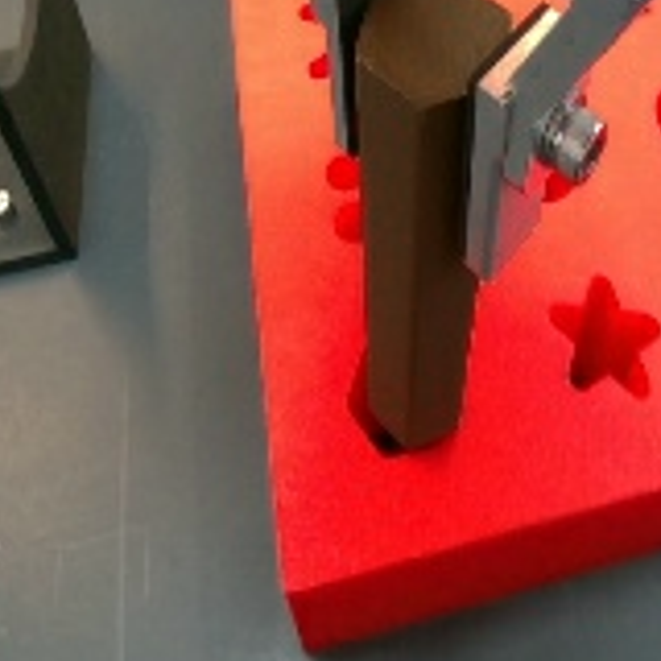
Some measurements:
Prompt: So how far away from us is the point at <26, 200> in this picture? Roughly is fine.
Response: About 0.32 m

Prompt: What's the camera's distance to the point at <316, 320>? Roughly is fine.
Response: About 0.22 m

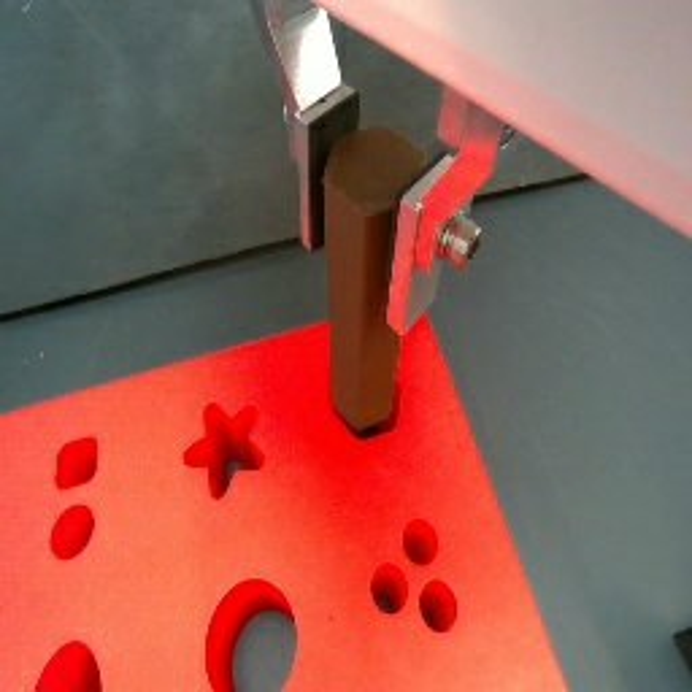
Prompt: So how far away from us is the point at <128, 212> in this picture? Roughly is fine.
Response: About 0.29 m

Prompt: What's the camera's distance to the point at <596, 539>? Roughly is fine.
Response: About 0.23 m

